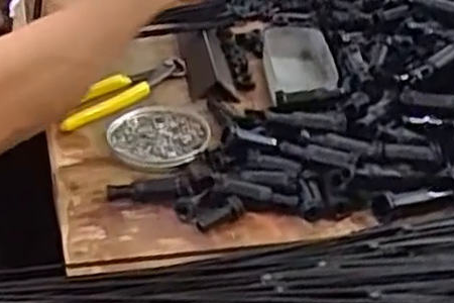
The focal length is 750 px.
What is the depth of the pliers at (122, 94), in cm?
76.5
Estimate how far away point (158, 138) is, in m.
0.69
